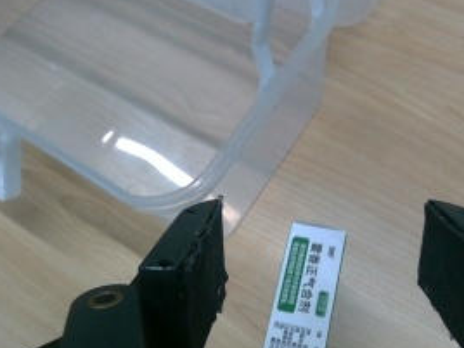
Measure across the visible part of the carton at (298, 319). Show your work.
Physical size ~ 2.7 cm
Edge pixels: (270, 314), (329, 326)
Size in the image = sqrt((329 - 270)**2 + (326 - 314)**2) = 60 px
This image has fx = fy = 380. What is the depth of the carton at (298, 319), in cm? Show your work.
Distance from the camera = focal length * physical size / size in the image = 380 * 2.7 / 60 = 17.1 cm
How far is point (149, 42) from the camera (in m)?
0.349
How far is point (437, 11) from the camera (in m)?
0.352
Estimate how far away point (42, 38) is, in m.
0.356
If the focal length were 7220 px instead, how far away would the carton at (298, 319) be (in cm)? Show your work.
Distance from the camera = focal length * physical size / size in the image = 7220 * 2.7 / 60 = 324.9 cm
